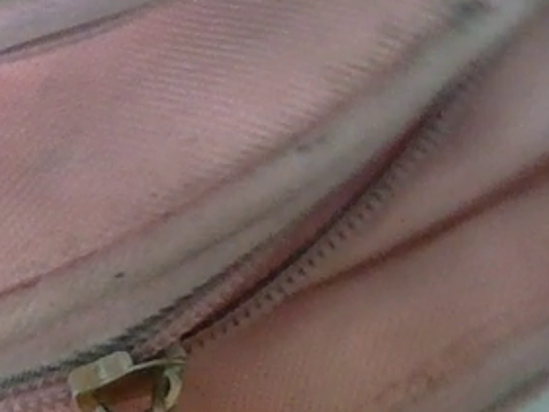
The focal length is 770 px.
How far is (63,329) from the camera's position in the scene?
0.300 ft

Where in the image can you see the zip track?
[327,243]

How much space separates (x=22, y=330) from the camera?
0.089 meters

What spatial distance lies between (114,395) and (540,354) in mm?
64

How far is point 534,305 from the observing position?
0.124m

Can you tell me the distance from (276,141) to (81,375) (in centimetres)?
3.8

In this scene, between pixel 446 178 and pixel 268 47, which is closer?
pixel 268 47

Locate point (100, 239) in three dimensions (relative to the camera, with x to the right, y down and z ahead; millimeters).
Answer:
(-21, 4, 92)

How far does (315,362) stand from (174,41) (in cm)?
5.0

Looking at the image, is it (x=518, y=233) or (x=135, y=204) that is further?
(x=518, y=233)

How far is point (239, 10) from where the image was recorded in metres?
0.097

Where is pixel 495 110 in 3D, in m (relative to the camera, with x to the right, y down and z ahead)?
(0.032, -0.014, 0.122)

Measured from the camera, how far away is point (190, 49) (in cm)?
9.6

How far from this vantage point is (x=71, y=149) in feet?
0.299

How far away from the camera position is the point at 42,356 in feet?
0.301

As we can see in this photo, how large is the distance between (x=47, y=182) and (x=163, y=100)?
1.7 cm

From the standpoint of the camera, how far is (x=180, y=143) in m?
0.095
